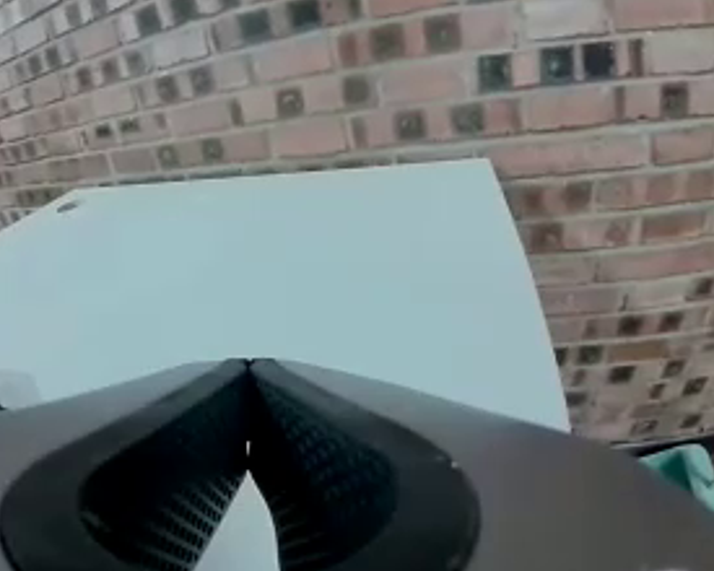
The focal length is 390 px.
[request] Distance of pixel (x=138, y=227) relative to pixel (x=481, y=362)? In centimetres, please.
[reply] 45.3 cm
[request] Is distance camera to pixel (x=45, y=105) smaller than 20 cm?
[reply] no
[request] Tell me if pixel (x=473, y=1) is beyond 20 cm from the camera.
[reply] yes
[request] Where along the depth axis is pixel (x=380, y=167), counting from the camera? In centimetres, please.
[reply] 54.6 cm
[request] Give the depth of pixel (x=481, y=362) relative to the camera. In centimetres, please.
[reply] 25.2 cm
